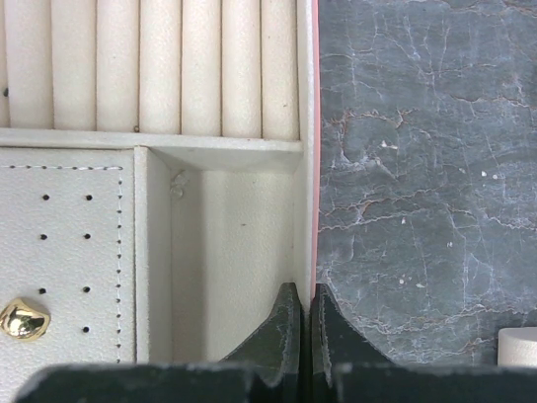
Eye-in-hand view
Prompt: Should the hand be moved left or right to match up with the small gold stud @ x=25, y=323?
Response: Pretty sure it's left.

